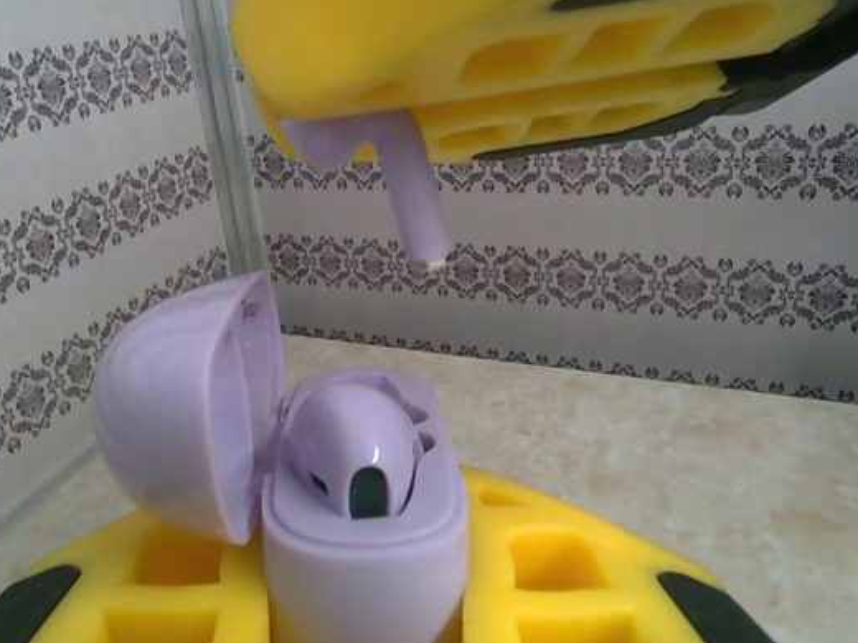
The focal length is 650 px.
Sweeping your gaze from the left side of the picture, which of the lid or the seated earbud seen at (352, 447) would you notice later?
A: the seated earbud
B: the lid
A
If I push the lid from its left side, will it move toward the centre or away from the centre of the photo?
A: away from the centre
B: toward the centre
B
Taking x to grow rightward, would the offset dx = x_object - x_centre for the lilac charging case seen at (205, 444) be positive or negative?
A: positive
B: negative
B
